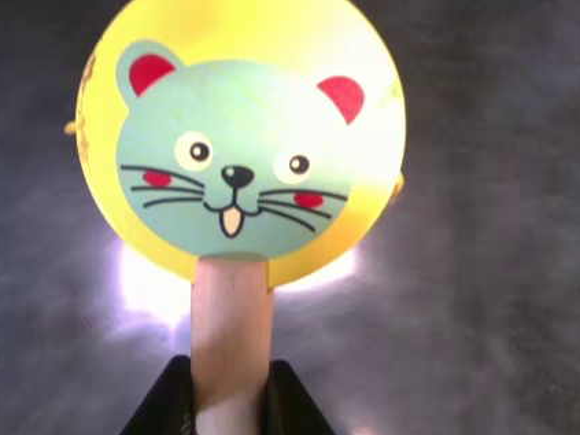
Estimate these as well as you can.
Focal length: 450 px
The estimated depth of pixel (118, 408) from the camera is 8.5 inches.
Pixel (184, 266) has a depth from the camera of 3.1 inches.
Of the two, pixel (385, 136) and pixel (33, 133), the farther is pixel (33, 133).
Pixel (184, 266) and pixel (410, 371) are 7.5 inches apart.
